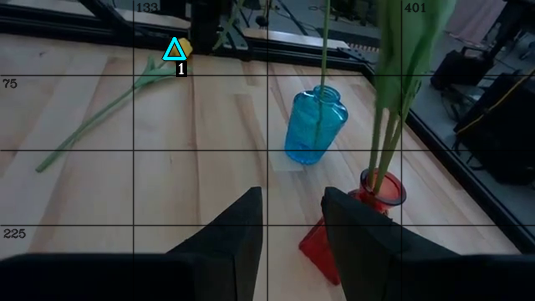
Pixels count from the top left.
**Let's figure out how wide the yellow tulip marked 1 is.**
4.3 centimeters

